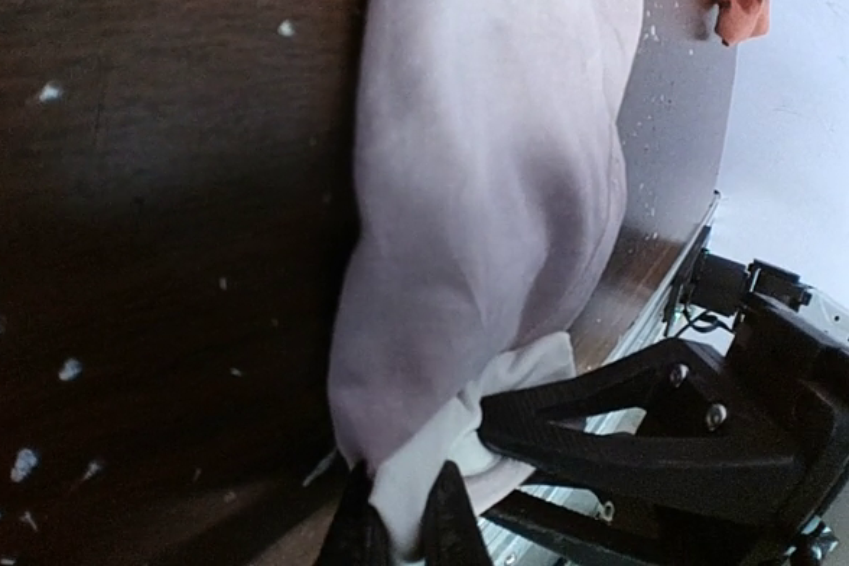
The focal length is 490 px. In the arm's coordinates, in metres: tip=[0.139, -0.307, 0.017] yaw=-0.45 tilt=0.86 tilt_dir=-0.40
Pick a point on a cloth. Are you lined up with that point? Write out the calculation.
Cloth: at (506, 18)
Spot straight below the gripper: (367, 455)
Offset right in the image ≈ 0.029 m
Offset up in the image ≈ 0.089 m
Image right, in the arm's axes = (cos(yaw), sin(yaw)) = (cos(-0.45), sin(-0.45)) = (0.900, -0.435)
Image up, in the arm's axes = (-sin(yaw), cos(yaw)) = (0.435, 0.900)
Move = offset right × image right + offset up × image up = 0.029 × (0.900, -0.435) + 0.089 × (0.435, 0.900) = (0.065, 0.067) m
New position = tip + move = (0.139, -0.307) + (0.065, 0.067) = (0.204, -0.240) m
Length of the move = √(0.065² + 0.067²) = 0.093 m
Lined up (within 0.02 m)? 0.093 ≥ 0.02, so no
